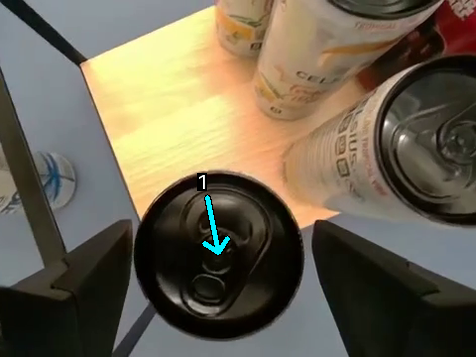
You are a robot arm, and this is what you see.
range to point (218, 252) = 3.8 inches.
